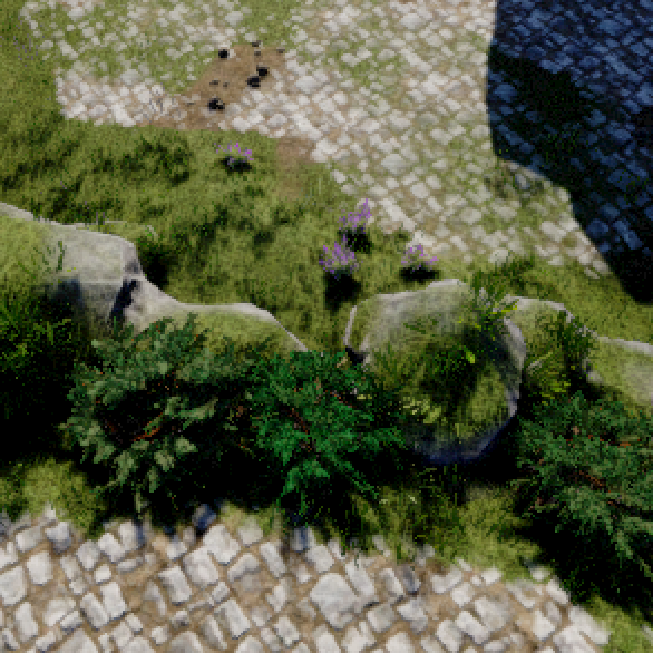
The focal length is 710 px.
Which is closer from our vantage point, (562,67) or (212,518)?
(212,518)

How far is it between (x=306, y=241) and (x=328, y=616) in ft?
20.8

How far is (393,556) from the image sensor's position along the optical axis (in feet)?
27.4

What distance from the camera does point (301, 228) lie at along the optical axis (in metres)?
12.5

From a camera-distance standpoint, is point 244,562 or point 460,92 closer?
point 244,562

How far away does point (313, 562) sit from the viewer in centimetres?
815

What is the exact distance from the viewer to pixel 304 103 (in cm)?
1426

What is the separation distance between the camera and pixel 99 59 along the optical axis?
15140mm

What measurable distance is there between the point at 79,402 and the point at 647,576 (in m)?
6.51

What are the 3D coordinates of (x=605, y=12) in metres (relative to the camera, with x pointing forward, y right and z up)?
(15.07, 5.65, 6.55)

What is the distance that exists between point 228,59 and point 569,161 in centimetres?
723

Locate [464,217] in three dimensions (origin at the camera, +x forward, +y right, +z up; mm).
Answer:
(12875, 2358, 1983)

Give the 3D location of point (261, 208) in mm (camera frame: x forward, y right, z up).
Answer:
(12684, -1213, 2169)

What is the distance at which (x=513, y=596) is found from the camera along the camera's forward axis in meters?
8.22

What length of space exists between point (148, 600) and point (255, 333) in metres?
3.47

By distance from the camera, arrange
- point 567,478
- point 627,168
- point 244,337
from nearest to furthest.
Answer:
1. point 567,478
2. point 244,337
3. point 627,168

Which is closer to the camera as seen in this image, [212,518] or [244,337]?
[212,518]

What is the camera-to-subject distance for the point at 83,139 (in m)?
14.1

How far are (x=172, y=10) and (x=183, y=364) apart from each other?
1056 centimetres

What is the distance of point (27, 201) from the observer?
13.4m

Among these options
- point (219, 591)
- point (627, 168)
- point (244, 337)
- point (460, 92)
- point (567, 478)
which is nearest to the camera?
point (219, 591)

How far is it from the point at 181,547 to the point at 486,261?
276 inches

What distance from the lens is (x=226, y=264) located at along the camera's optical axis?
12.1 metres
